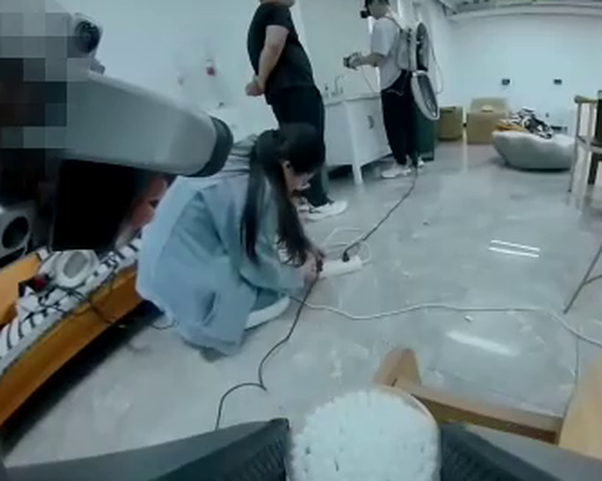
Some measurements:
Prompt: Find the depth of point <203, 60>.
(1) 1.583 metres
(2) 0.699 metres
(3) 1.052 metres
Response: 1

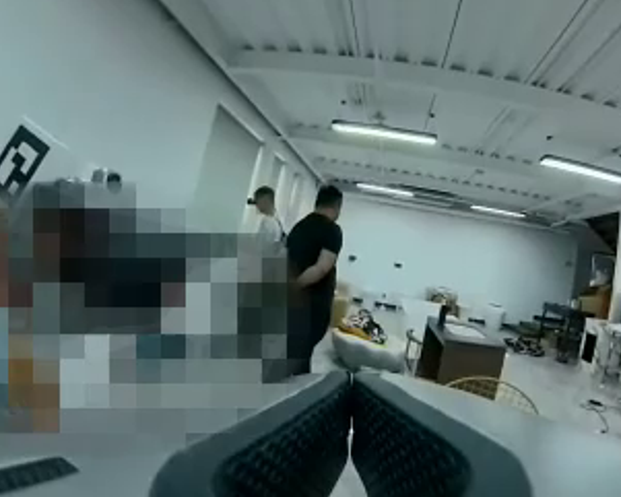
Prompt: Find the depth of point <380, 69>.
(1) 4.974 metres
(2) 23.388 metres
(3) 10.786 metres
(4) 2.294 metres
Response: 4

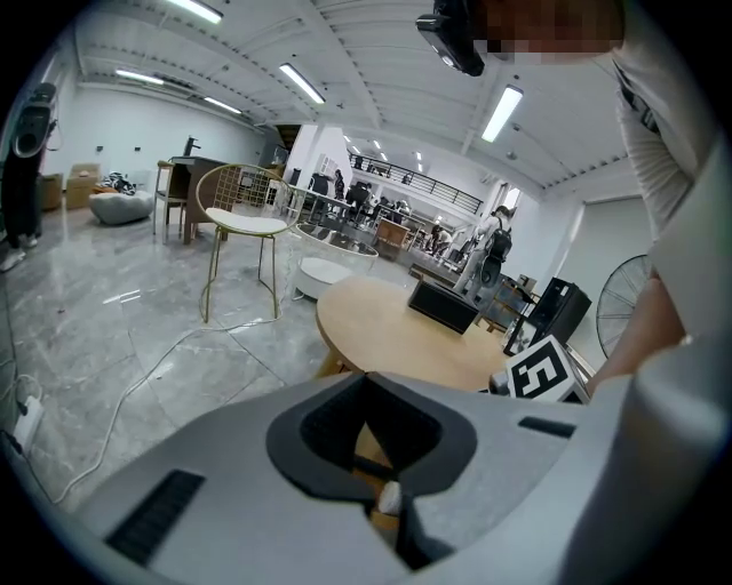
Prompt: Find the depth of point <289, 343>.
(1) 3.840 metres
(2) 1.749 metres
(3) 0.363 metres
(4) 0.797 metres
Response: 4

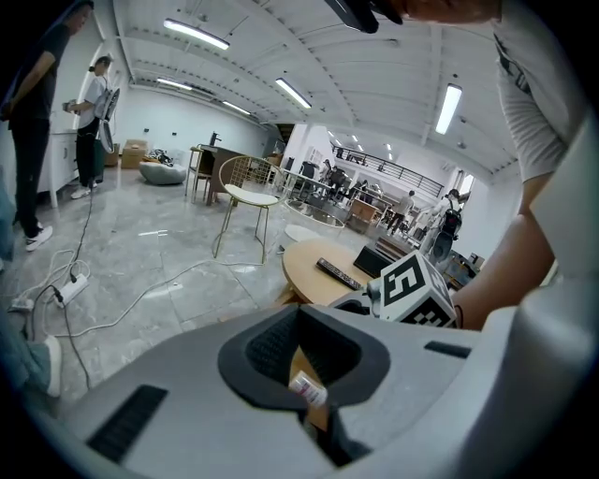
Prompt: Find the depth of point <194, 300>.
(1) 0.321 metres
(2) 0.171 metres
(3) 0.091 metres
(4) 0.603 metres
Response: 4

